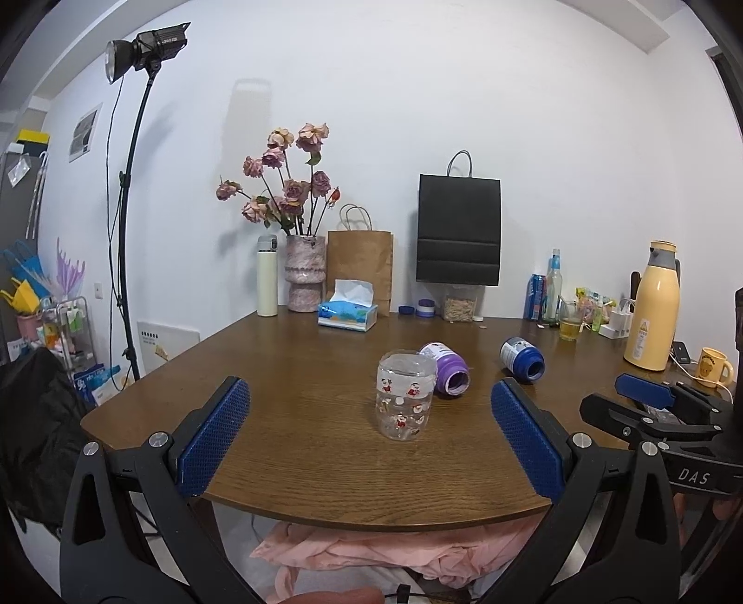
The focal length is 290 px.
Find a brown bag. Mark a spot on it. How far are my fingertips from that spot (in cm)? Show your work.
Where the fingertips would meet: at (369, 370), depth ≈ 13.1 cm
Brown bag: at (357, 254), depth ≈ 89.8 cm
Ahead = object depth - fingertip depth = 89.8 - 13.1 = 76.7 cm
Right of the fingertips ≈ -3.9 cm
Down from the fingertips ≈ -16.4 cm
Straight-line distance = √(ahead² + right² + down²) = √(76.7² + (-3.9)² + (-16.4)²) = 78.5 cm
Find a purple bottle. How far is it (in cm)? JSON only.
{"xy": [452, 372], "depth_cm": 38.8}
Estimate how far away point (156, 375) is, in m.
0.374
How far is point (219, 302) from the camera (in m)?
1.019
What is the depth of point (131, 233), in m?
0.986
